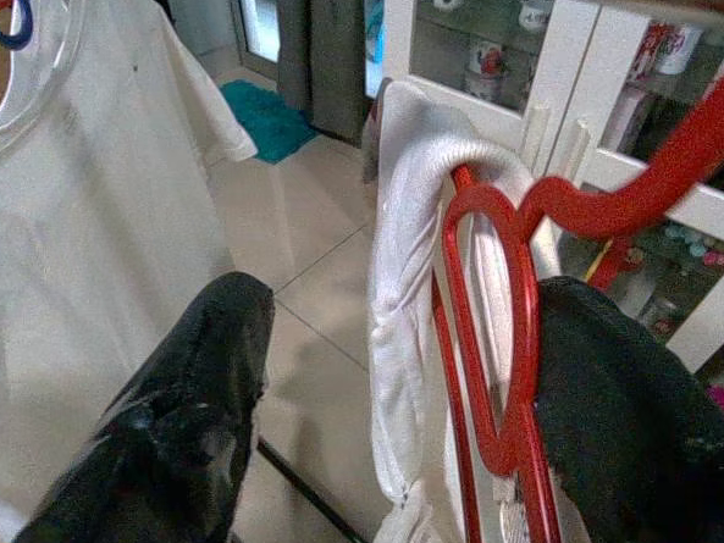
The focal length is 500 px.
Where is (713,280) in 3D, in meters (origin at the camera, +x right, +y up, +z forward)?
(0.562, -0.013, 0.792)

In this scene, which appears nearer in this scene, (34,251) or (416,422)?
(416,422)

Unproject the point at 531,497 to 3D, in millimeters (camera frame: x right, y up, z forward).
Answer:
(29, -39, 86)

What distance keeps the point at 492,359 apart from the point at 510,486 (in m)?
0.029

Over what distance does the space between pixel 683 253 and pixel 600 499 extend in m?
0.896

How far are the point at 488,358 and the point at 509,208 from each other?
0.046m

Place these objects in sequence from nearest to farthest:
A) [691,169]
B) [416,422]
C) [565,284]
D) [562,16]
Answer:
[691,169]
[565,284]
[416,422]
[562,16]

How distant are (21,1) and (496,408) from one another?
31.5 cm

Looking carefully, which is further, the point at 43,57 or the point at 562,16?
the point at 562,16

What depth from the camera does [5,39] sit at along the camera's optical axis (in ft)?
0.822

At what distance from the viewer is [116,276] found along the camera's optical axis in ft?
1.460

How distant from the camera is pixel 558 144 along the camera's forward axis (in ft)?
2.599

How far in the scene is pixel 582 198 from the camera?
0.073 meters

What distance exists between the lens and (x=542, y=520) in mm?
84

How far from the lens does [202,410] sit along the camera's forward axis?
64 mm

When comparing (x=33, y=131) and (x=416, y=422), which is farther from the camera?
(x=33, y=131)

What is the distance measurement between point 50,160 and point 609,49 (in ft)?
2.233

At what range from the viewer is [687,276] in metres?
0.837

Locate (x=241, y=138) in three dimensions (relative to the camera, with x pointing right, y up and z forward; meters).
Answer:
(-0.136, 0.150, 0.554)

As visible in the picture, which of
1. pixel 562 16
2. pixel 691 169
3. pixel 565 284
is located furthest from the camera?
pixel 562 16

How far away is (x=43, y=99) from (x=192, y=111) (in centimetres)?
19.9

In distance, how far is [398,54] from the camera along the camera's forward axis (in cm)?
88.7

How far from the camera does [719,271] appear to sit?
77.4cm
